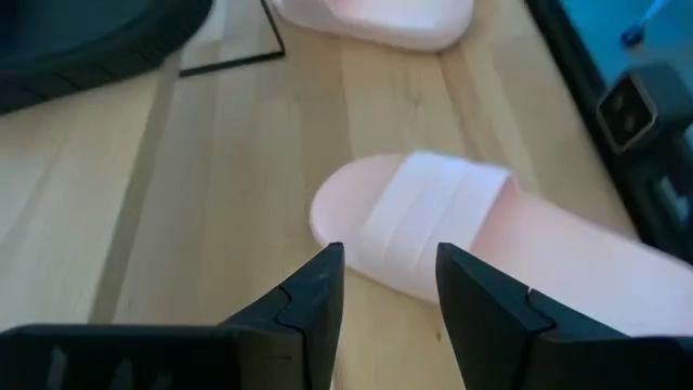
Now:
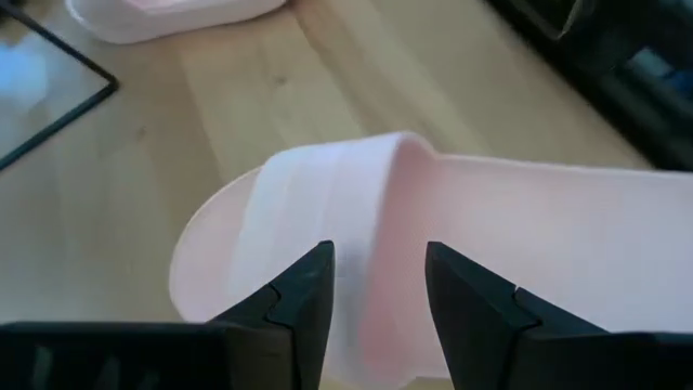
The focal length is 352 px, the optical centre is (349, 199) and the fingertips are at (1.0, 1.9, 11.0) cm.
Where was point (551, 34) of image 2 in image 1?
[614, 147]
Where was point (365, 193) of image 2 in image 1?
[477, 206]
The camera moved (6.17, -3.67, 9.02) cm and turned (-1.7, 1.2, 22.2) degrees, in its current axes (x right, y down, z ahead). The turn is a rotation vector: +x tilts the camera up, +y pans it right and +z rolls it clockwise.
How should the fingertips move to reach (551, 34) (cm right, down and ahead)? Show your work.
In image 1: (614, 147)
Lens distortion: small, but there's too little parallax to triangulate reliably
Estimated depth ≈ 17.8 cm
Right of the camera ≈ 10.4 cm
Down from the camera ≈ -8.5 cm
Offset = (right, down, depth) − fingertips = (10.4, -8.5, 17.8) − (1.0, 1.9, 11.0) = (9.4, -10.4, 6.8) cm
Is that point where the fingertips would close? no
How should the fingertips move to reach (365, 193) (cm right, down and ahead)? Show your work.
In image 1: (477, 206)
Lens distortion: small
With the camera's turn undone = (477, 206) rotated by (1.7, -1.2, -22.2) degrees = (460, 149)
Shift in x = 460 − 365 = 95 px
Pixels from centre = 460 − 349 = 111 px
Depth = (focal length × move right − pixels from centre × move ahead) ÷ shift = (352 × 6.17 − 111 × 9.02) ÷ 95 = (2171.84 − 1001.22) ÷ 95 = 1170.62 ÷ 95 = 12.3 cm
Right of the camera = (x − centre x) × depth ÷ focal length = (365 − 349) × 12.3 ÷ 352 = 0.6 cm
Down from the camera = (y − centre y) × depth ÷ focal length = (193 − 199) × 12.3 ÷ 352 = -0.2 cm
Offset = (right, down, depth) − fingertips = (0.6, -0.2, 12.3) − (1.0, 1.9, 11.0) = (-0.4, -2.1, 1.3) cm
Is that point where the fingertips would close? no
